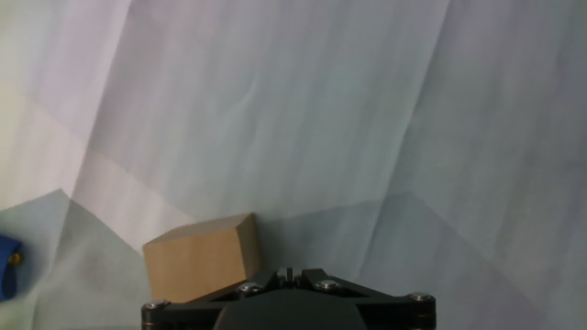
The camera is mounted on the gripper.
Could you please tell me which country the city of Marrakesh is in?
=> Marrakesh is in Morocco.
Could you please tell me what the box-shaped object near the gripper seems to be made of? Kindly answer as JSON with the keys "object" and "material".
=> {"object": "box-shaped block", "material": "apparently wood or cardboard"}
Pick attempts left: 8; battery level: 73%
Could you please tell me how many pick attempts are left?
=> There are 8 pick attempts left.
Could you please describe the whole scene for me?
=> A tan, box-shaped block rests on a pale, creased surface that looks like a sheet of paper or cloth, with soft shadows falling across it. Part of a dark blue object with a small yellowish detail shows at the left edge. The black gripper is visible at the bottom of the picture.
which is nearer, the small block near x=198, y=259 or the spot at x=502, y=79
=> small block near x=198, y=259
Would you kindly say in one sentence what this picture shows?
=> The picture shows a tan block on a pale, creased surface, with a black gripper in the foreground and part of a blue object at the left edge.
